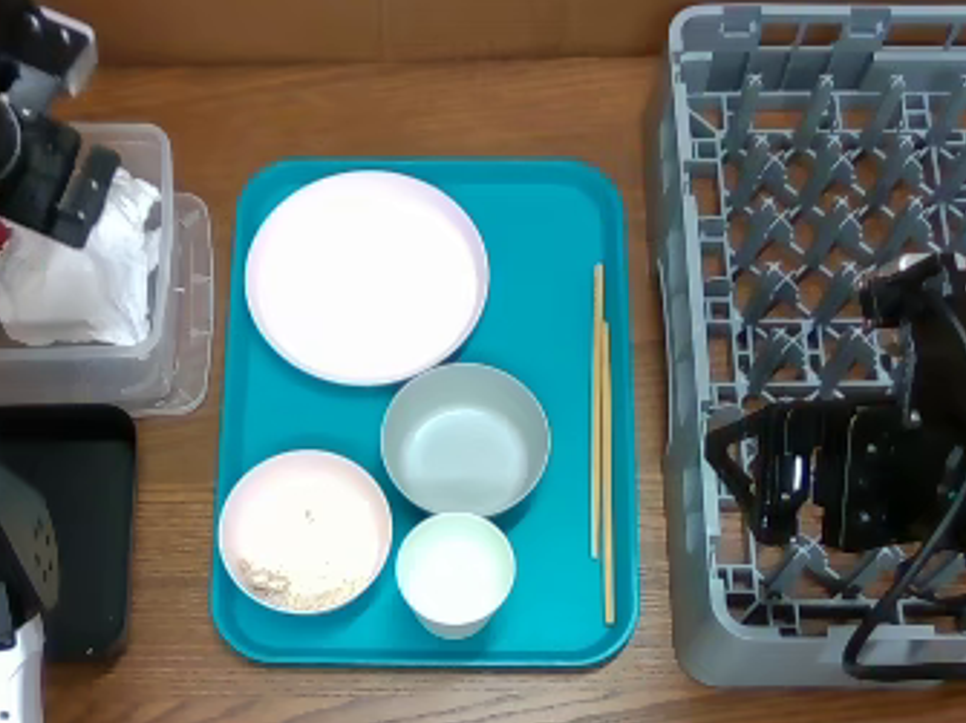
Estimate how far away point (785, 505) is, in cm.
60.3
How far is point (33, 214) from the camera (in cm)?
80.7
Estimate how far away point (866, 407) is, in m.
0.595
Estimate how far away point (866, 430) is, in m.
0.587
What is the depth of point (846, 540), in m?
0.596
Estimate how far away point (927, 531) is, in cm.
58.5
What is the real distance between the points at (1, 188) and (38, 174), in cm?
2.4
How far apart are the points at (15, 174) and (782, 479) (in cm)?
49.3
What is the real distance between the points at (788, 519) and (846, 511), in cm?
2.9
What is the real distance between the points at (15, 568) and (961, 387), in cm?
46.7
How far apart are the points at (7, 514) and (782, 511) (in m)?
0.356
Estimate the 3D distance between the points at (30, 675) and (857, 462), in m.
0.418
